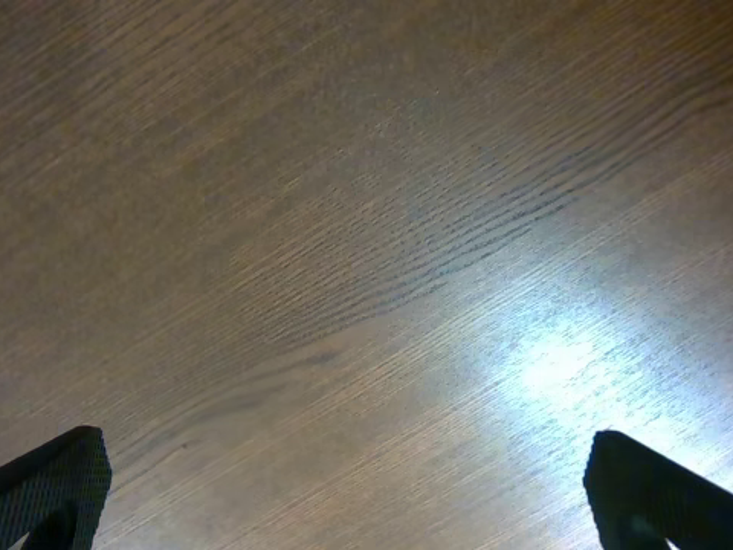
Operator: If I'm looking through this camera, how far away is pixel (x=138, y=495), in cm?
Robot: approximately 29.6 cm
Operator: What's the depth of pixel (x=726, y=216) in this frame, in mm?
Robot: approximately 310 mm
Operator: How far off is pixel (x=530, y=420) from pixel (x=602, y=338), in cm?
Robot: approximately 7.0 cm
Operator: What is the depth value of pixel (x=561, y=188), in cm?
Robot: approximately 28.8 cm
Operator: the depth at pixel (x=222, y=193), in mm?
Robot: approximately 258 mm
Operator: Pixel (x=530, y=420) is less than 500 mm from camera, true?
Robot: yes
